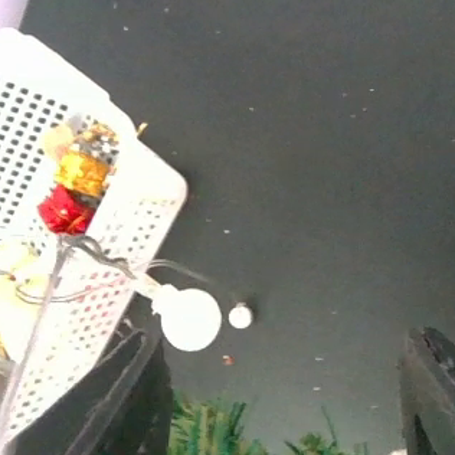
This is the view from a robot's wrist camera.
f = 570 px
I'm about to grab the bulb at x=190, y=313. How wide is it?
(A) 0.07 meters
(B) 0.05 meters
B
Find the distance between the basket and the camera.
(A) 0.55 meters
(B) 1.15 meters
A
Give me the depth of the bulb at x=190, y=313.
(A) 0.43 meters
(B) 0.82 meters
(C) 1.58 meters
A
